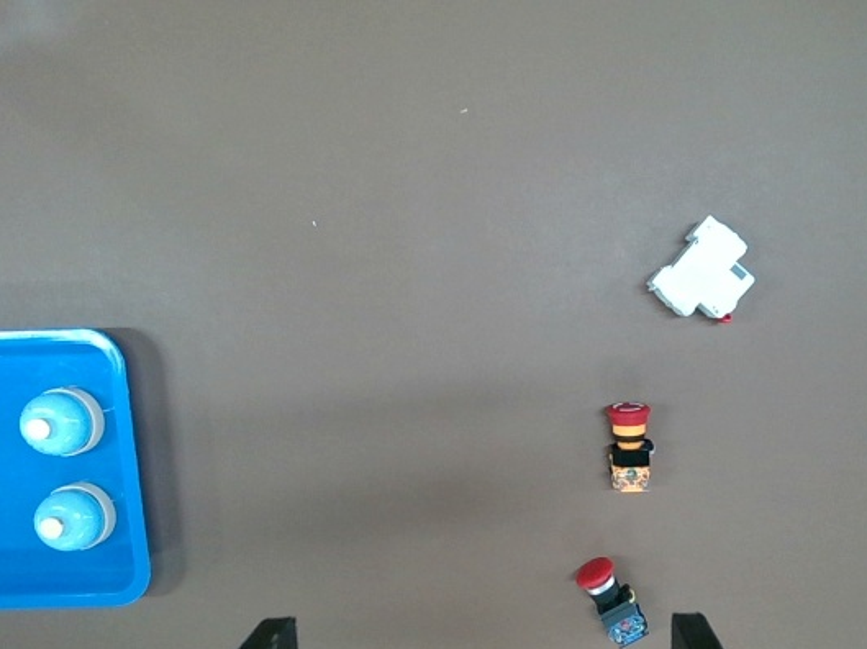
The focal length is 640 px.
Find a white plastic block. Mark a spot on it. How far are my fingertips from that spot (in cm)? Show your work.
Where the fingertips would meet: pixel (484, 626), depth: about 16.4 cm
White plastic block: pixel (707, 279), depth: about 53.6 cm
Forward = object depth - fingertip depth = 53.6 - 16.4 = 37.2 cm
Right of the fingertips: about 16.4 cm
Down from the fingertips: about -15.8 cm
Distance = sqrt(forward^2 + right^2 + down^2) = sqrt(37.2^2 + 16.4^2 + (-15.8)^2) = 43.6 cm
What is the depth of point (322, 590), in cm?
62.1
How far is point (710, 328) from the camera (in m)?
0.573
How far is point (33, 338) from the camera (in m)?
0.559
